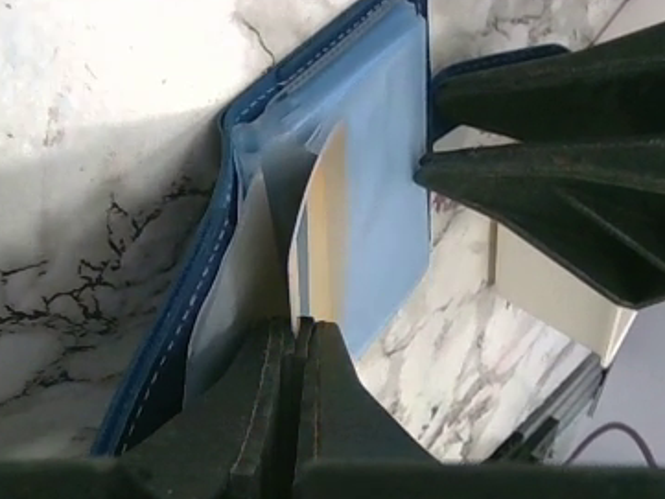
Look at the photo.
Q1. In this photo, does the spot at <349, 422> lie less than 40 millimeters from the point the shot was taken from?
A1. No.

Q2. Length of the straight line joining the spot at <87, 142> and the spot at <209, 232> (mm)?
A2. 27 millimeters.

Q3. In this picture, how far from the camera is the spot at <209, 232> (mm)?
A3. 133 millimeters.

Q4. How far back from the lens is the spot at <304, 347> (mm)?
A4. 124 millimeters.

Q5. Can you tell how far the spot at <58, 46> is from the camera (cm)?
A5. 11.1 centimeters.

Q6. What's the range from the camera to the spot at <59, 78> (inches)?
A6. 4.5 inches.

